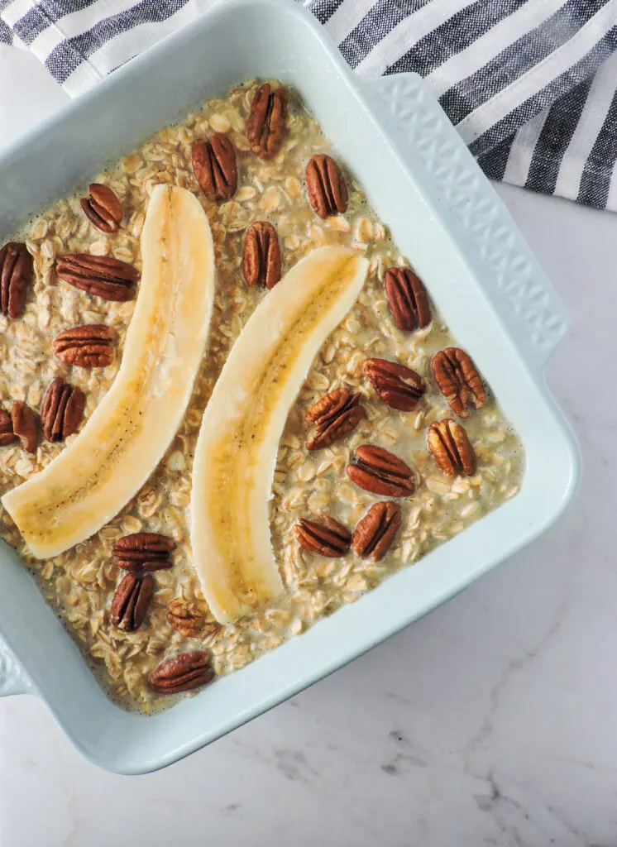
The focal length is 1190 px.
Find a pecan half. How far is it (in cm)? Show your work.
Position in the image: (98, 275)
Opposite edges: (56, 263), (134, 285)
Size in the image = √((134 − 56)² + (285 − 263)²) = 81 px
Real size ≈ 3.3 cm
Distance from the camera = focal length × real size / size in the image = 1190 × 3.3 / 81 = 48.5 cm
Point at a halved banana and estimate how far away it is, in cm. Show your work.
Position in the image: (259, 427)
Opposite edges: (216, 618), (315, 251)
Size in the image = √((315 − 216)² + (618 − 251)²) = 380 px
Real size ≈ 15.3 cm
Distance from the camera = focal length × real size / size in the image = 1190 × 15.3 / 380 = 47.9 cm
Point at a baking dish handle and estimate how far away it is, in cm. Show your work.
Position in the image: (470, 211)
Opposite edges: (386, 76), (553, 348)
Size in the image = √((553 − 386)² + (348 − 76)²) = 319 px
Real size ≈ 12.0 cm
Distance from the camera = focal length × real size / size in the image = 1190 × 12.0 / 319 = 44.8 cm
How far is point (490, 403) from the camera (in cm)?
48.6
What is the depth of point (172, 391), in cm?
48.2
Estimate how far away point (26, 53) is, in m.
0.52
